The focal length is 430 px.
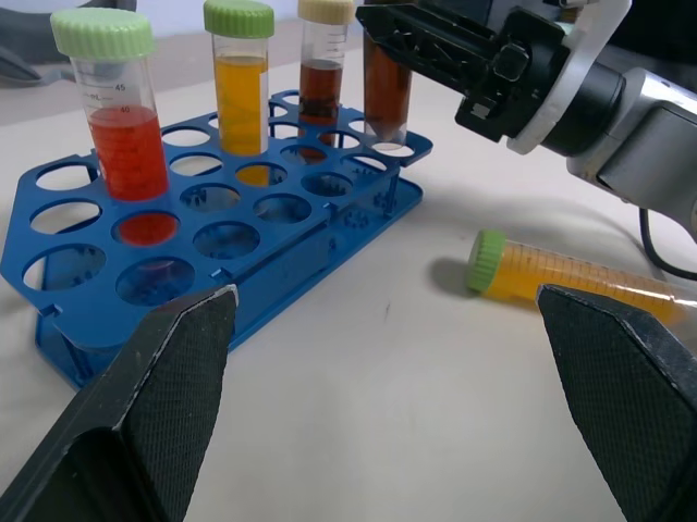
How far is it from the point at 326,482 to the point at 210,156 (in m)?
0.184

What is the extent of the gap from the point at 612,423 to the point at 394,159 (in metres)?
0.212

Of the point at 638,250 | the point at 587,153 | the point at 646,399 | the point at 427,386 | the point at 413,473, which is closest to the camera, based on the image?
the point at 646,399

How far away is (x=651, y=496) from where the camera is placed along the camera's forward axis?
64 mm

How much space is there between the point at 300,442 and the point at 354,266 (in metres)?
0.113

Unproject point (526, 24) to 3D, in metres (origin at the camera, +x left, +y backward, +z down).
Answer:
(-0.084, -0.201, -0.112)

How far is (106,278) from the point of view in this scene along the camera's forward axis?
162 mm

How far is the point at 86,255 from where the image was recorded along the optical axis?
0.597 ft

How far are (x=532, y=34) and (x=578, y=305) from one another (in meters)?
0.169

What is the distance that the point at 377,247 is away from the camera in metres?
0.269

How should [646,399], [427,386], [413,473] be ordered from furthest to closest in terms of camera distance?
[427,386], [413,473], [646,399]

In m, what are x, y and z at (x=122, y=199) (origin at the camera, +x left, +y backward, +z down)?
(0.106, -0.202, -0.030)

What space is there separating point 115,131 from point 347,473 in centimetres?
16.8

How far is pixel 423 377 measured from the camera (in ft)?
0.634

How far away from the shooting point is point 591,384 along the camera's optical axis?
80 mm

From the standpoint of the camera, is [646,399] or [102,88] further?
[102,88]

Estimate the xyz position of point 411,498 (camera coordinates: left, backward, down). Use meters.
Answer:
(-0.023, -0.151, 0.083)

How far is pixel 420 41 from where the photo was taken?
0.215 metres

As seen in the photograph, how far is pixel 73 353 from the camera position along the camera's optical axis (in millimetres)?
156

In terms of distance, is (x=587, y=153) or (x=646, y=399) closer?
(x=646, y=399)

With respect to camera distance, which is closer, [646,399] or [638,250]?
[646,399]

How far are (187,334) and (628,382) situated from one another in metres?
0.074

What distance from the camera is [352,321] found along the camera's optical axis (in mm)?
218
